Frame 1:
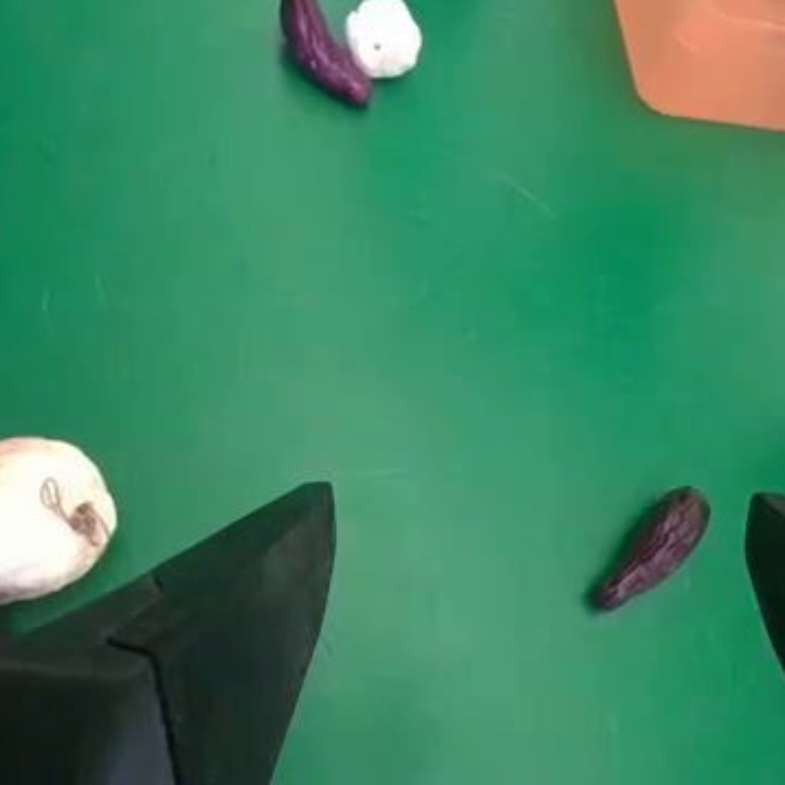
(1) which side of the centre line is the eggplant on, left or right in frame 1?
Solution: right
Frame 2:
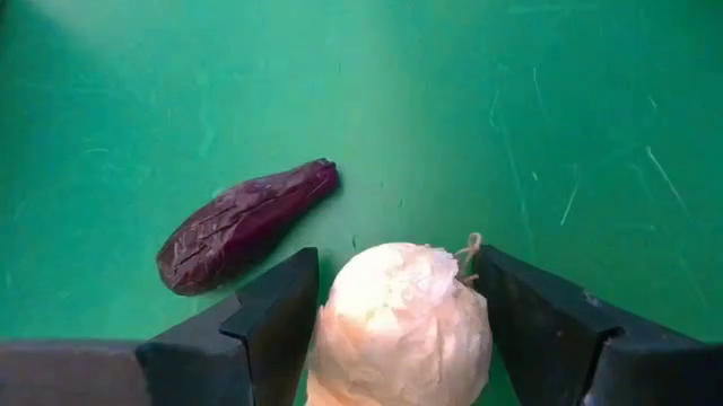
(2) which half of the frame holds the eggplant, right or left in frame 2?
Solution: left
